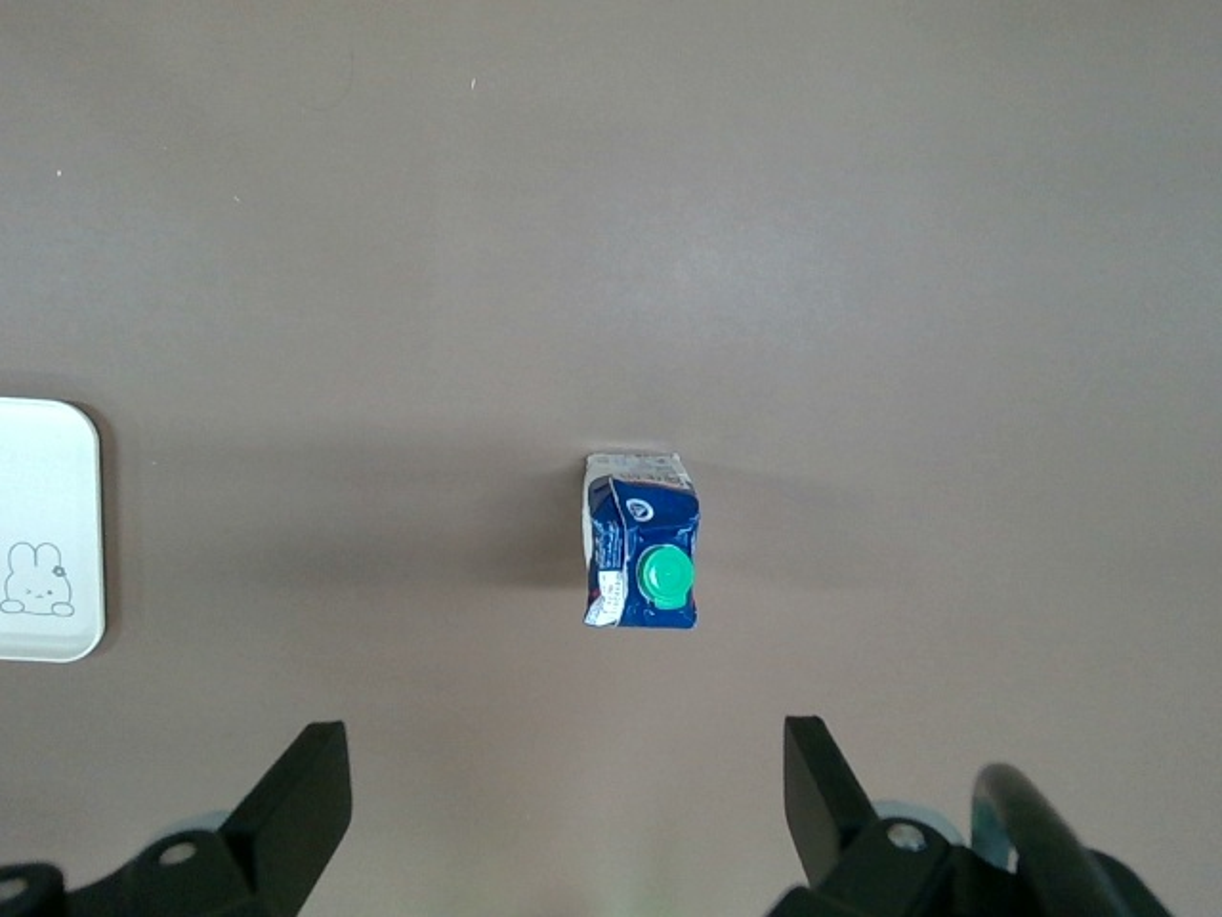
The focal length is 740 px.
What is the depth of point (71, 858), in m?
0.657
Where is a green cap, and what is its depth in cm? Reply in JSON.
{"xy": [663, 568], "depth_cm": 42.0}
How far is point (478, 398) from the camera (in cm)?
60.1
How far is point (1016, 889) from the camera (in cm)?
10.1
